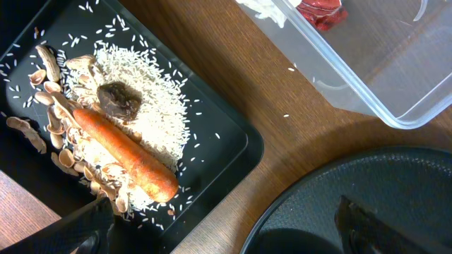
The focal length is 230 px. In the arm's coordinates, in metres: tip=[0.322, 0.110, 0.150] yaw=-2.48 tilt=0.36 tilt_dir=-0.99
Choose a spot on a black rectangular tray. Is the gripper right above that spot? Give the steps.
Black rectangular tray: at (228, 155)
Going straight down, the gripper lands at: (221, 145)
Offset right in the picture ≈ 0.007 m
Offset up in the picture ≈ -0.012 m
Picture right, in the arm's axes = (cos(yaw), sin(yaw)) = (cos(-2.48), sin(-2.48)) = (-0.789, -0.614)
Picture up, in the arm's axes = (-sin(yaw), cos(yaw)) = (0.614, -0.789)
Move = offset right × picture right + offset up × picture up = 0.007 × (-0.789, -0.614) + (-0.012) × (0.614, -0.789) = (-0.013, 0.005) m
Goal = tip + move = (0.322, 0.110) + (-0.013, 0.005) = (0.309, 0.115) m
Distance to move = √((-0.013)² + 0.005²) = 0.014 m
Lined up (within 0.02 m)? 0.014 < 0.02, so yes
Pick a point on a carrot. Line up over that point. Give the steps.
Carrot: at (154, 178)
Going straight down, the gripper lands at: (221, 145)
Offset right in the picture ≈ -0.066 m
Offset up in the picture ≈ -0.029 m
Picture right, in the arm's axes = (cos(yaw), sin(yaw)) = (cos(-2.48), sin(-2.48)) = (-0.789, -0.614)
Picture up, in the arm's axes = (-sin(yaw), cos(yaw)) = (0.614, -0.789)
Move = offset right × picture right + offset up × picture up = -0.066 × (-0.789, -0.614) + (-0.029) × (0.614, -0.789) = (0.034, 0.063) m
Goal = tip + move = (0.322, 0.110) + (0.034, 0.063) = (0.356, 0.173) m
Distance to move = √(0.034² + 0.063²) = 0.072 m
Lined up to begin with (within 0.02 m)? 0.072 ≥ 0.02, so no
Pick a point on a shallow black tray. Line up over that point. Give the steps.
Shallow black tray: at (394, 179)
Going straight down, the gripper lands at: (221, 145)
Offset right in the picture ≈ 0.200 m
Offset up in the picture ≈ -0.040 m
Picture right, in the arm's axes = (cos(yaw), sin(yaw)) = (cos(-2.48), sin(-2.48)) = (-0.789, -0.614)
Picture up, in the arm's axes = (-sin(yaw), cos(yaw)) = (0.614, -0.789)
Move = offset right × picture right + offset up × picture up = 0.200 × (-0.789, -0.614) + (-0.040) × (0.614, -0.789) = (-0.182, -0.091) m
Goal = tip + move = (0.322, 0.110) + (-0.182, -0.091) = (0.140, 0.019) m
Distance to move = √((-0.182)² + (-0.091)²) = 0.203 m
Lined up to begin with (within 0.02 m)? 0.203 ≥ 0.02, so no
